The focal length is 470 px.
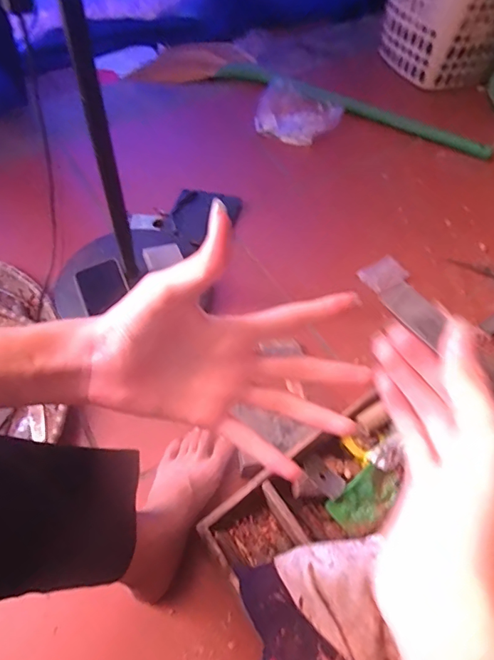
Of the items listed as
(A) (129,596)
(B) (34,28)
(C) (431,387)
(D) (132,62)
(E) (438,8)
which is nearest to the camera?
(C) (431,387)

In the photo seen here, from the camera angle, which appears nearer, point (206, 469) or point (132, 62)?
point (206, 469)

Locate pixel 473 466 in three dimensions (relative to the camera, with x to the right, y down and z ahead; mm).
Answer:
(97, 58, 203)

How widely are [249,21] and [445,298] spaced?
137.0cm

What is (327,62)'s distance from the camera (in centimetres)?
130.8

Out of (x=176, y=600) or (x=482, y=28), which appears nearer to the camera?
(x=176, y=600)

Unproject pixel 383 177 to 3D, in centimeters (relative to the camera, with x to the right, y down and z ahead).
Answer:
(30.1, -33.6, 105.0)

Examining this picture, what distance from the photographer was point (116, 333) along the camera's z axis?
0.944ft

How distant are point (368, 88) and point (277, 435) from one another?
99.9 centimetres

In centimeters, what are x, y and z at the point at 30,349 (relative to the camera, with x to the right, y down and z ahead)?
(-12.9, 1.2, 28.3)

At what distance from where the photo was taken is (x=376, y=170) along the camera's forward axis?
1.057 m

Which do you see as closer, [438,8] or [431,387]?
[431,387]

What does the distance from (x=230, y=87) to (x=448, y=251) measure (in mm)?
692

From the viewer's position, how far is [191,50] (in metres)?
1.287

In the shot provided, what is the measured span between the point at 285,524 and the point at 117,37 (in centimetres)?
163.1

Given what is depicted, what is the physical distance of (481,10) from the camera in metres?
1.046

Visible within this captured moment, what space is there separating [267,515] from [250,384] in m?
0.360

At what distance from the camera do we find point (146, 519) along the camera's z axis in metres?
0.552

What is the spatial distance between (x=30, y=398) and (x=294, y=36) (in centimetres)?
138.5

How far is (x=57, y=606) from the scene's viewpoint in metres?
0.588

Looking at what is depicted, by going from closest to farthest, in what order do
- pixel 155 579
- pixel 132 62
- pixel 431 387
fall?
pixel 431 387, pixel 155 579, pixel 132 62

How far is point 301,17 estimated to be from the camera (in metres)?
1.735

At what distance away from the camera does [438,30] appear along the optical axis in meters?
1.094
